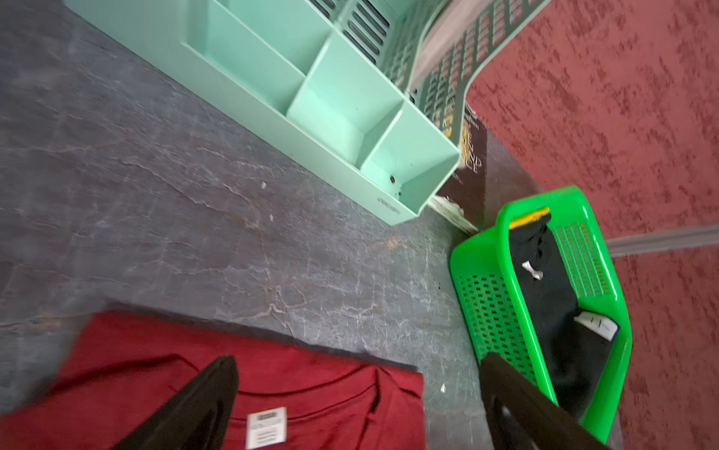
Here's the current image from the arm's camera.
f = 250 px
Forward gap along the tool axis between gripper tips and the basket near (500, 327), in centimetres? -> 14.6
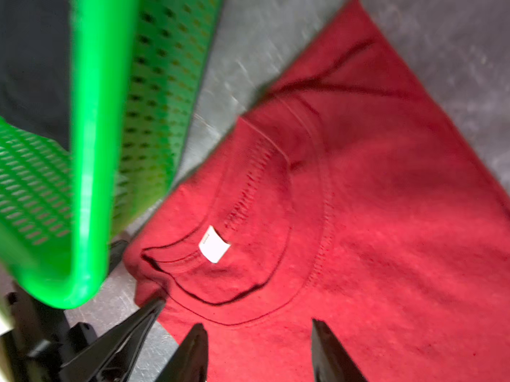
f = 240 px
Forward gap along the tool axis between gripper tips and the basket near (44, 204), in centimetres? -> 9.9
